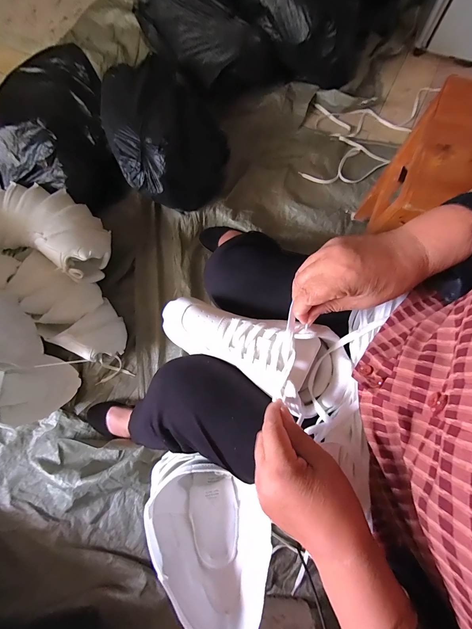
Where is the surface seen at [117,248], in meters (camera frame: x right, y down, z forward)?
(-0.339, -0.186, 0.822)

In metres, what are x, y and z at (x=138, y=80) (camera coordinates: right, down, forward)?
(-0.264, -0.630, 0.794)

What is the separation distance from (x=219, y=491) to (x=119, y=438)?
0.35m

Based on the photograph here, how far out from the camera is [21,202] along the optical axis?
30.08 inches

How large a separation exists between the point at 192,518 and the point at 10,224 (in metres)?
0.82

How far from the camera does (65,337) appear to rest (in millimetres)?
694

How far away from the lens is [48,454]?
0.75 meters

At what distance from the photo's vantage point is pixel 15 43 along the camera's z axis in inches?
41.49

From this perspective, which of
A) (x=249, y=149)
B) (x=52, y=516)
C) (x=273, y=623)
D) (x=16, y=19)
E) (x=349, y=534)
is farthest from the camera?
(x=16, y=19)

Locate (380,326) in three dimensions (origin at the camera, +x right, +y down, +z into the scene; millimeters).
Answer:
(166, 15, 328)

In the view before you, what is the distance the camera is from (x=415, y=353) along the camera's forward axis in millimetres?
259

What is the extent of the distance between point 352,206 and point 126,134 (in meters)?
0.69

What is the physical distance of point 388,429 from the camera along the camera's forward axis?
0.858ft

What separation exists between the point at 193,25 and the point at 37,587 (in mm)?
1608

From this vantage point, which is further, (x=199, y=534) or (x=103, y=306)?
(x=103, y=306)

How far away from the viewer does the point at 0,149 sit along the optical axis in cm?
79.8

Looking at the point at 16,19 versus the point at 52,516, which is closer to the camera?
the point at 52,516

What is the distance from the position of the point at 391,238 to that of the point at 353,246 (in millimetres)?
40

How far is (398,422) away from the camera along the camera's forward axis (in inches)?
9.92

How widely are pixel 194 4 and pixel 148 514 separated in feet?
4.19

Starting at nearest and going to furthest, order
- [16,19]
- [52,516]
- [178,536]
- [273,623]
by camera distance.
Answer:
[178,536] → [273,623] → [52,516] → [16,19]

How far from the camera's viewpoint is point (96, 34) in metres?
1.09

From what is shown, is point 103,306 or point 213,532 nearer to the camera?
point 213,532
